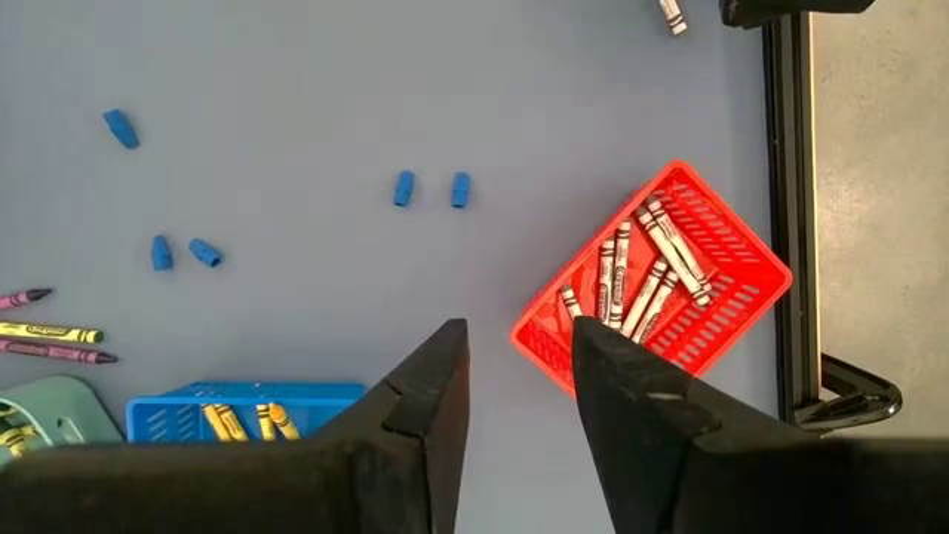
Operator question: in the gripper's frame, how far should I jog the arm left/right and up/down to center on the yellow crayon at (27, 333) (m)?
0.324 metres left and 0.108 metres down

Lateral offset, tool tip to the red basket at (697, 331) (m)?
0.144 metres right

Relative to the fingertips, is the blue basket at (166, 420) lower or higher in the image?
lower

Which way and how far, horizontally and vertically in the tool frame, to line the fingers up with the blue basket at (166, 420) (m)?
0.219 metres left and 0.158 metres down

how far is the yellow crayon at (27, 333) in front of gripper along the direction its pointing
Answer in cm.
20.2 centimetres

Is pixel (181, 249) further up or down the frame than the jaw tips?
up

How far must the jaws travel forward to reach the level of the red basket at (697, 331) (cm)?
20.2 centimetres

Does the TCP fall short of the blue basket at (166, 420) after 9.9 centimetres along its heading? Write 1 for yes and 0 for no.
1

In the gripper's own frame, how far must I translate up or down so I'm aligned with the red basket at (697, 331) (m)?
0.106 metres down

